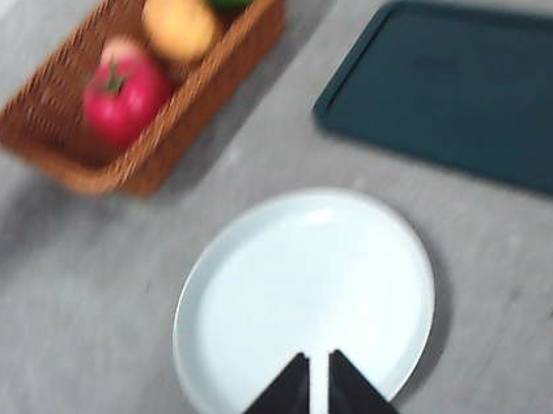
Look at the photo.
<question>Relative to the gripper, how far over to the left or right is the plate at 303,297? Round it. Spell it out.</question>
<answer>left by one centimetre</answer>
<question>Measured only along the gripper's pointing direction, how far away from the fingertips is the plate at 303,297? Round it. Spell it out.</question>
<answer>twenty-seven centimetres</answer>
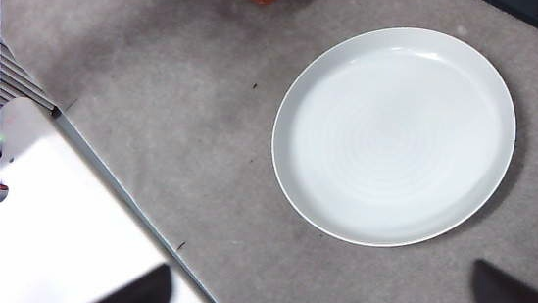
<question>Relative to the gripper, how far over to the left or right is the plate at 394,135? Round it. Spell it out.</question>
<answer>right by six centimetres</answer>
<question>Measured only along the gripper's pointing direction, how far away from the fingertips is the plate at 394,135? Round it. Spell it out.</question>
<answer>twenty-three centimetres</answer>
